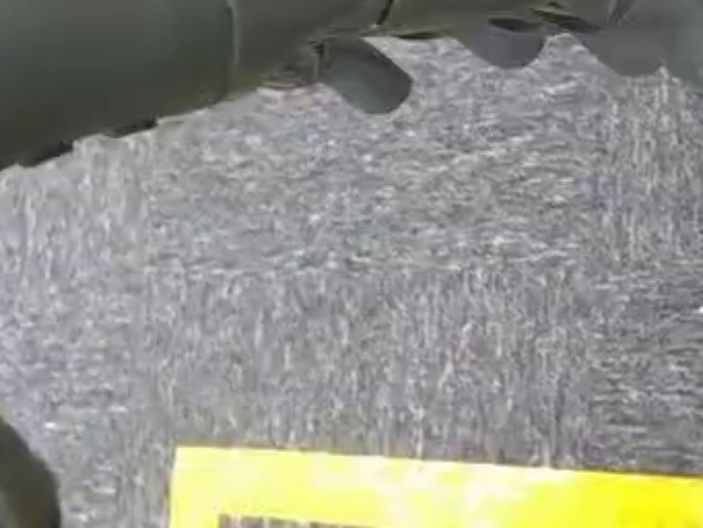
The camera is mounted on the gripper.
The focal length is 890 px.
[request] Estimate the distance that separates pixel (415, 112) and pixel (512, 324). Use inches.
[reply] Looks like 8.7 in.
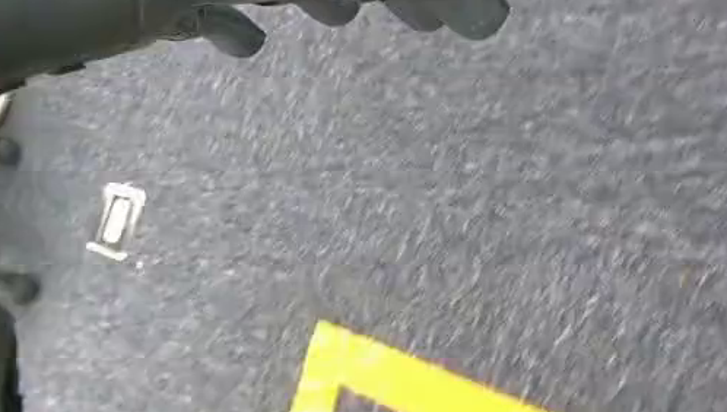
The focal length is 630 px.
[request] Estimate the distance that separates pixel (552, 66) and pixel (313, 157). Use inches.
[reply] Looks like 12.3 in.
